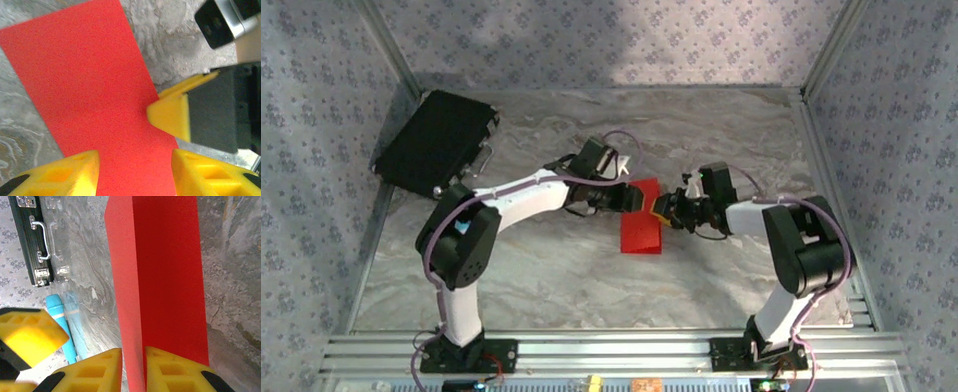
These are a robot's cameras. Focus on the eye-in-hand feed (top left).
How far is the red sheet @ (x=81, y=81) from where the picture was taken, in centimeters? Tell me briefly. Looks like 13.7 cm.
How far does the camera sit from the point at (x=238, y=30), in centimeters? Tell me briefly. The depth is 12.4 cm.
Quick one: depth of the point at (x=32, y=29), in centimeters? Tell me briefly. Roughly 12.2 cm from the viewpoint.
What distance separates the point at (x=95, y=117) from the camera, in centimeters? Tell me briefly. Roughly 14.4 cm.
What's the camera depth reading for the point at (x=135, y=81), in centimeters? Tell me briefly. Roughly 14.8 cm from the viewpoint.
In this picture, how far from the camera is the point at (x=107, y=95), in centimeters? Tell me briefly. Maybe 14.4 cm.
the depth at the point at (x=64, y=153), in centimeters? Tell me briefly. It's roughly 13.9 cm from the lens.
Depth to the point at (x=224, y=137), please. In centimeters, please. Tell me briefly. Depth: 11.2 cm.
